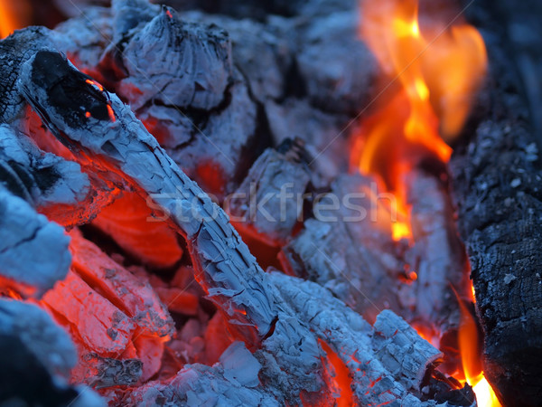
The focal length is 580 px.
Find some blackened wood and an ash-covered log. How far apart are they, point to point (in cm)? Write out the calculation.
Blackened wood: at (153, 178), depth ~ 28.4 cm
Ash-covered log: at (350, 247), depth ~ 37.1 cm
Gap in the image plane ~ 11.6 cm
Depth gap = 37.1 - 28.4 = 8.7 cm
Total distance = sqrt(gap in the image plane**2 + depth gap**2) = sqrt(11.6**2 + 8.7**2) = 14.5 cm
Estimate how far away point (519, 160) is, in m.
0.369
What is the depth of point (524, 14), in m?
0.481
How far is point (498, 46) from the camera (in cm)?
42.7
